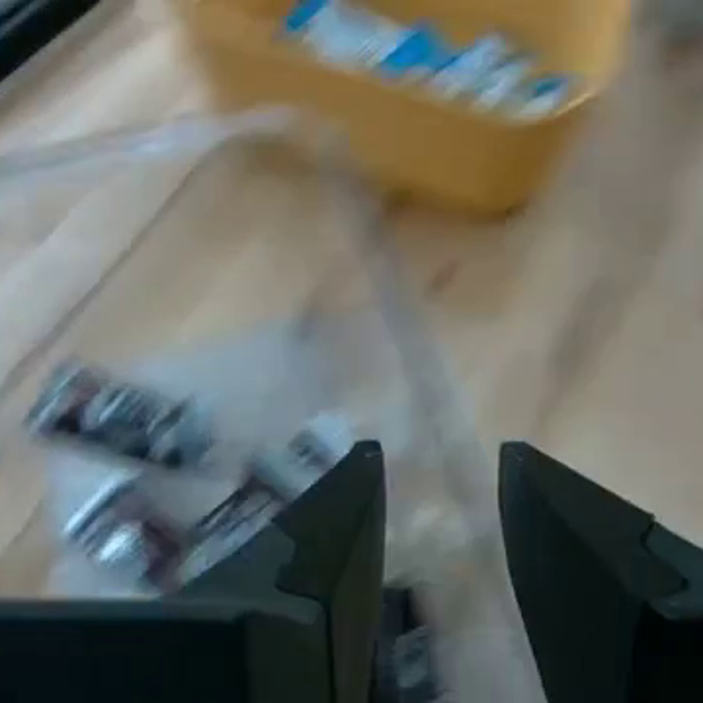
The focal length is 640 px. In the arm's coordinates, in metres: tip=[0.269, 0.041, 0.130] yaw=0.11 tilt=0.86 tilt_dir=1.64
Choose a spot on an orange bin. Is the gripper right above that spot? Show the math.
Orange bin: at (444, 153)
Where the gripper would land: (402, 593)
Gap right in the image ≈ 0.020 m
Gap up in the image ≈ 0.179 m
Image right, in the arm's axes = (cos(yaw), sin(yaw)) = (cos(0.11), sin(0.11)) = (0.994, 0.110)
Image up, in the arm's axes = (-sin(yaw), cos(yaw)) = (-0.110, 0.994)
Move = gap right × image right + gap up × image up = 0.020 × (0.994, 0.110) + 0.179 × (-0.110, 0.994) = (0.000, 0.180) m
New position = tip + move = (0.269, 0.041) + (0.000, 0.180) = (0.269, 0.221) m
Length of the move = √(0.000² + 0.180²) = 0.180 m
Lined up (within 0.02 m)? 0.180 ≥ 0.02, so no
